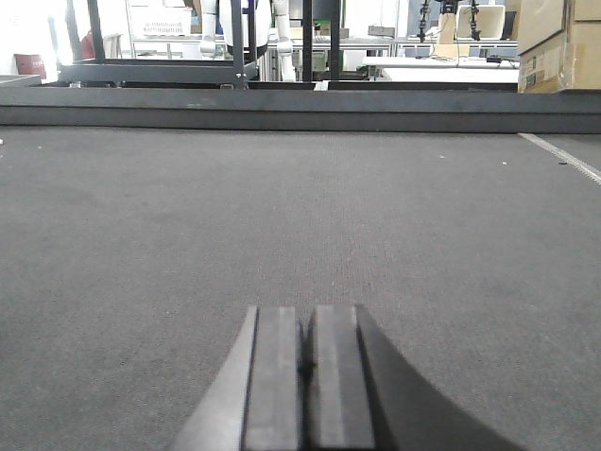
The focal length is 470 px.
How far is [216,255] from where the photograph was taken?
46.7 centimetres

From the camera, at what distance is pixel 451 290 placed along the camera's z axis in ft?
1.327

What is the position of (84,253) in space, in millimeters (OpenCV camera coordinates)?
(-216, 28, 472)

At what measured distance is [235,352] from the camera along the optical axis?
9.6cm

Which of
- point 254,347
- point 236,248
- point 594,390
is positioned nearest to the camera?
point 254,347

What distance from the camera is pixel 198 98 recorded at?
0.934m

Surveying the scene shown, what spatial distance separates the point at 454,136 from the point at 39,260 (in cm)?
72.7

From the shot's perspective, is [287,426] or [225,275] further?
[225,275]

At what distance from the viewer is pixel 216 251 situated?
0.476 meters

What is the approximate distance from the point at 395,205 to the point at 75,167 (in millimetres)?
494

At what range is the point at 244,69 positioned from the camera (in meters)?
1.615

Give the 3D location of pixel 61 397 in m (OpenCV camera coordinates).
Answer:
(-0.148, 0.107, 0.297)

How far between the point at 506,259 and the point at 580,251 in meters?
0.082

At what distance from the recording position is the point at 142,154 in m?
0.792

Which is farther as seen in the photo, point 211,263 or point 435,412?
point 211,263

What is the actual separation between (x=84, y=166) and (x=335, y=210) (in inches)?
16.54

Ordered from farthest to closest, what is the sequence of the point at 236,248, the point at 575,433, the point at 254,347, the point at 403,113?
the point at 403,113, the point at 236,248, the point at 575,433, the point at 254,347

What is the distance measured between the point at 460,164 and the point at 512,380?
48.0 cm

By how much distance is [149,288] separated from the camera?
412mm

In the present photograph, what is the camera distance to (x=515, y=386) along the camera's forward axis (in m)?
0.304

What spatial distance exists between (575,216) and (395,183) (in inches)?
8.64

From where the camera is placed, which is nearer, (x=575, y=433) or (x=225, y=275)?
(x=575, y=433)

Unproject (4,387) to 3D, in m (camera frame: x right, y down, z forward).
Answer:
(-0.190, 0.104, 0.305)
